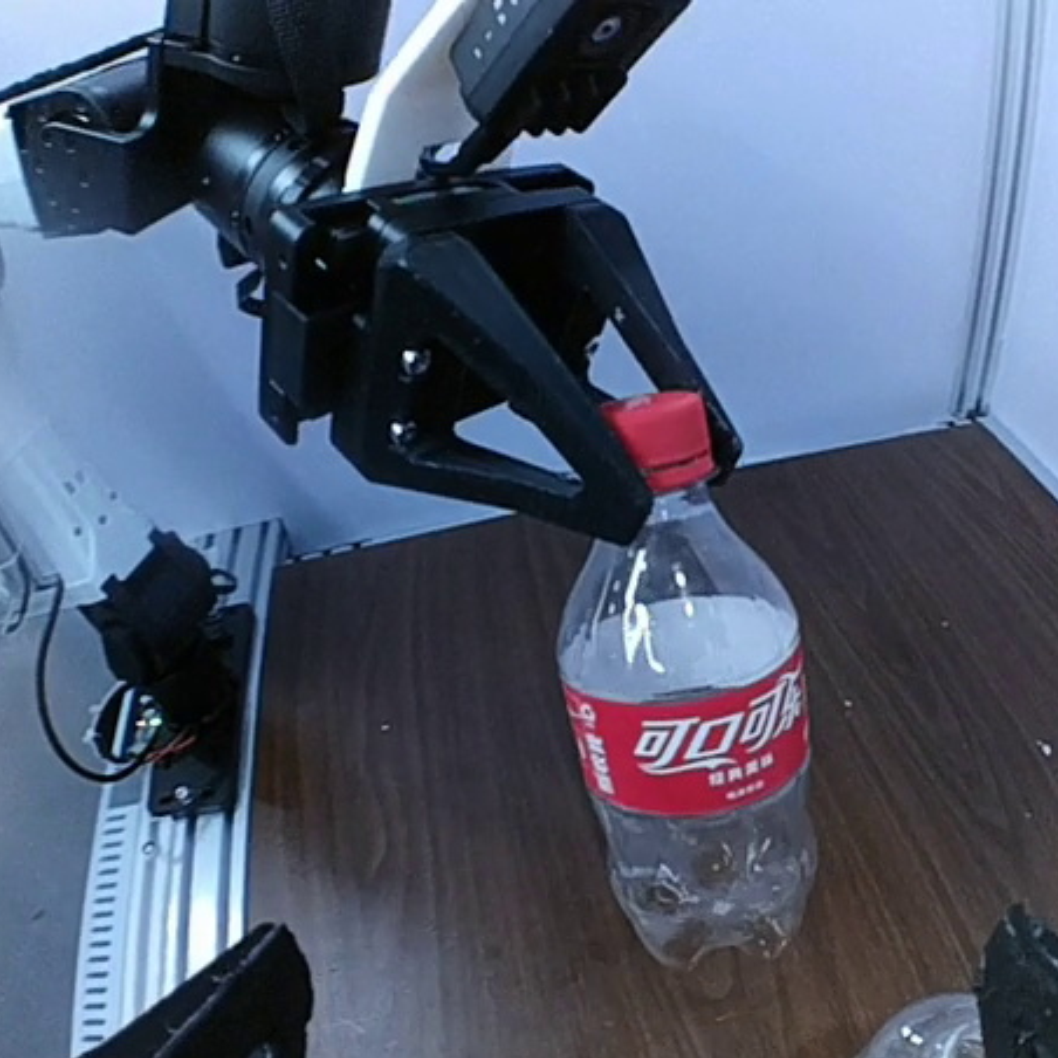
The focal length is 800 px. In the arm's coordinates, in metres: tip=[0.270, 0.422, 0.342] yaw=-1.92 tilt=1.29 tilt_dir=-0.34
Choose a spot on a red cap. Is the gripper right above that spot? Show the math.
Red cap: at (656, 434)
Going straight down, the gripper lands: below the image
Offset right in the image ≈ 0.003 m
Offset up in the image ≈ 0.111 m
Image right, in the arm's axes = (cos(yaw), sin(yaw)) = (cos(-1.92), sin(-1.92)) = (-0.342, -0.940)
Image up, in the arm's axes = (-sin(yaw), cos(yaw)) = (0.940, -0.342)
Move = offset right × image right + offset up × image up = 0.003 × (-0.342, -0.940) + 0.111 × (0.940, -0.342) = (0.103, -0.041) m
Goal = tip + move = (0.270, 0.422) + (0.103, -0.041) = (0.373, 0.381) m
Distance to move = √(0.103² + (-0.041)²) = 0.111 m
Lined up (within 0.02 m)? 0.111 ≥ 0.02, so no
